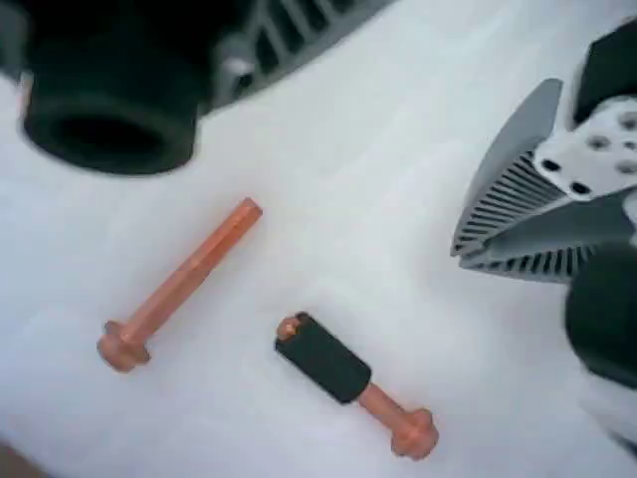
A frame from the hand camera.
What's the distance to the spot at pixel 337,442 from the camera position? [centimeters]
29.2 cm
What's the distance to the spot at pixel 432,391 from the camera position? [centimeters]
30.2 cm
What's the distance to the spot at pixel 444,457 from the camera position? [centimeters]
29.1 cm
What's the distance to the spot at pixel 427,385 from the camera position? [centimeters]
30.3 cm
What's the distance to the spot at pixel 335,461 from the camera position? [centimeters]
28.9 cm
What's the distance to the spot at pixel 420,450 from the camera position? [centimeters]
27.5 cm
